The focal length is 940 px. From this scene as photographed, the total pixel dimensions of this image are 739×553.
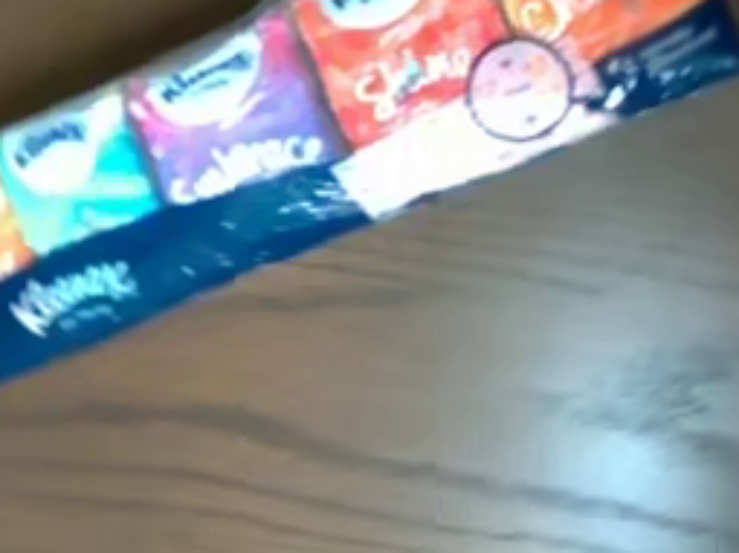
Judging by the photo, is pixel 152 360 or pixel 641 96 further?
pixel 152 360

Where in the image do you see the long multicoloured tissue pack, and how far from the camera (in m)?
(320,99), 0.253 m

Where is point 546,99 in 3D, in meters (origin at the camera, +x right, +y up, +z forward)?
(0.045, 0.045, 0.237)

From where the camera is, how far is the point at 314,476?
346mm

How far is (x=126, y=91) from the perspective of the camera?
27.1 centimetres

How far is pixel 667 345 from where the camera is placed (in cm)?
29.5

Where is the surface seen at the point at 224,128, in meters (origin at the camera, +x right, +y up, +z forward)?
(-0.040, 0.041, 0.261)

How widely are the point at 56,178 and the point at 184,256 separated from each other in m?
0.04

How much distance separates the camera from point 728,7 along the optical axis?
0.22 meters

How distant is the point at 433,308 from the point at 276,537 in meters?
0.11

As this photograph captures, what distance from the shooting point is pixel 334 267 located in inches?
12.79

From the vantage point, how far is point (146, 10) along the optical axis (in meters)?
0.33

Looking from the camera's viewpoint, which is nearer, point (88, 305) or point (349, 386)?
point (88, 305)

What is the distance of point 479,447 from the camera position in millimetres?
323

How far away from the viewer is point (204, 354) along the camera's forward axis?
349mm

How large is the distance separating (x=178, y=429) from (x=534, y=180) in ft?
0.54

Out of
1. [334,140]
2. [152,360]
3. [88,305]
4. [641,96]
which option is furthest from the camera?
[152,360]

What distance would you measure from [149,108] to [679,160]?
0.16m
